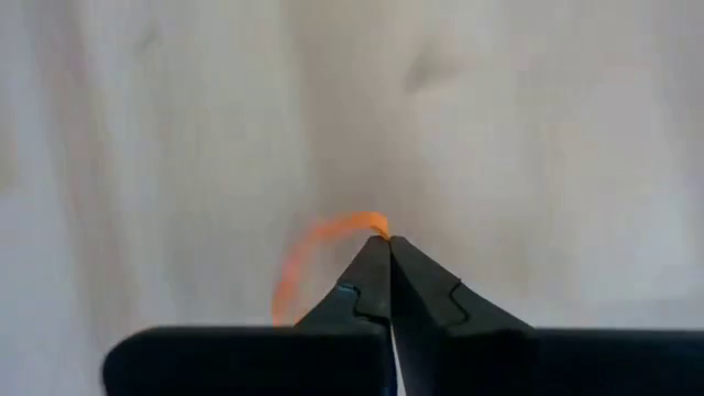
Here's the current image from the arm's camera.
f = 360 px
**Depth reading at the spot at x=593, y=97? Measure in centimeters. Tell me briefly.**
The depth is 14.2 cm.

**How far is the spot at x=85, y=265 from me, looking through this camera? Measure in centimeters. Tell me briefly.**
About 17.0 cm from the camera.

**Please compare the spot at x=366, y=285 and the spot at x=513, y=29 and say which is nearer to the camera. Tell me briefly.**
The spot at x=366, y=285 sits closer.

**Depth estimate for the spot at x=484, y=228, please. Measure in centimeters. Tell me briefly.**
14.7 cm.

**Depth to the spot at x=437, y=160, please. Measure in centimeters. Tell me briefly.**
I'd say 14.9 cm.

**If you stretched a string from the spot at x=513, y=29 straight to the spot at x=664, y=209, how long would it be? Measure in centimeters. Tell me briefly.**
Around 9.2 cm, point to point.

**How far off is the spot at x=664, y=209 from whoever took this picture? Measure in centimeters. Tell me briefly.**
I'd say 13.8 cm.

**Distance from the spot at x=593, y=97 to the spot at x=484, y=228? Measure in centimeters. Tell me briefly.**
Roughly 6.7 cm in a straight line.

